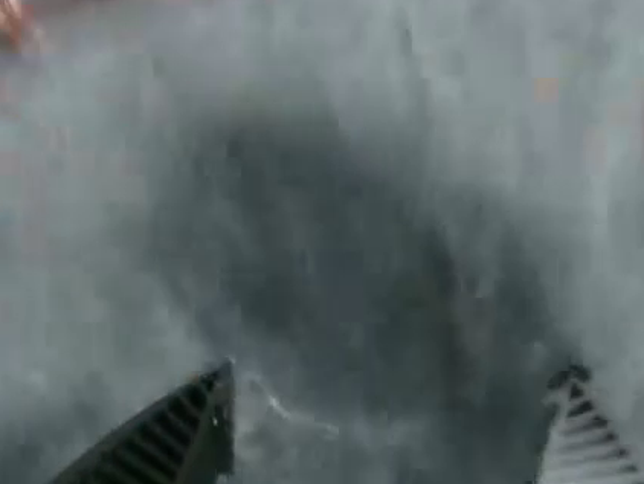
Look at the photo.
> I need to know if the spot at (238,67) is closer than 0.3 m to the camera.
yes
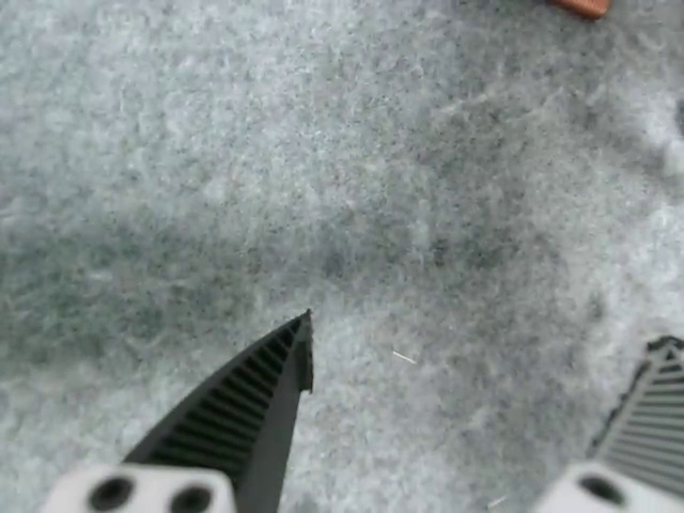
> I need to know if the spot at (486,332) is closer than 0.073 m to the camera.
no
